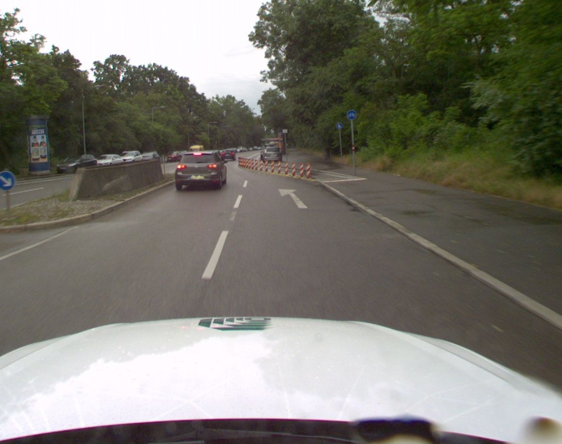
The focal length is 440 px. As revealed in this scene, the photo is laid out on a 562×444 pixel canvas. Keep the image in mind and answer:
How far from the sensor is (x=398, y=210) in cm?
1034

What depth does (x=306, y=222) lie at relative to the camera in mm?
9560

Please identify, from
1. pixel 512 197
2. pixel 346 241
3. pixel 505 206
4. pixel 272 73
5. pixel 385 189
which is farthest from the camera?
pixel 272 73

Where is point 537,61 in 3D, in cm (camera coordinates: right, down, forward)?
(584, -368, 1053)

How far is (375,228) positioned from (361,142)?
21748mm

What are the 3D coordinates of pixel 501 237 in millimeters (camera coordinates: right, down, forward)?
(3312, 181, 7383)

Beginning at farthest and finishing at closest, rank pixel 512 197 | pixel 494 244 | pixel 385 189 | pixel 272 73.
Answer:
pixel 272 73
pixel 385 189
pixel 512 197
pixel 494 244

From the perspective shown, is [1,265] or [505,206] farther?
[505,206]

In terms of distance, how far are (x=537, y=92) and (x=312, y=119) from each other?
24.8 meters

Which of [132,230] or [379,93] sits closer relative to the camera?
[132,230]

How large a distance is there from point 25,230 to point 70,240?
64.4 inches

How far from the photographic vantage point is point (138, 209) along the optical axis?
11.6 m

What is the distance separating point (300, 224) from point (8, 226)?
5.90m

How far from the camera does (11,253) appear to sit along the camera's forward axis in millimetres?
6593

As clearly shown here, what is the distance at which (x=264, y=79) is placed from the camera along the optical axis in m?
59.0

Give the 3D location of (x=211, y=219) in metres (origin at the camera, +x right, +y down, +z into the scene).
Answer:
(-1.62, -0.09, 10.06)

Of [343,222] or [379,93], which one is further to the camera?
[379,93]

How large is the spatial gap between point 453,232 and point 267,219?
3711 millimetres

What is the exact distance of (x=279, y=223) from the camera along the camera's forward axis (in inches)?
369

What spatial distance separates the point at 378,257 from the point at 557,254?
86.7 inches

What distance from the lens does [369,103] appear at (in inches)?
1232

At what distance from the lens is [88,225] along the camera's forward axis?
30.3 feet

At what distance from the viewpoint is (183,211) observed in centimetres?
1109
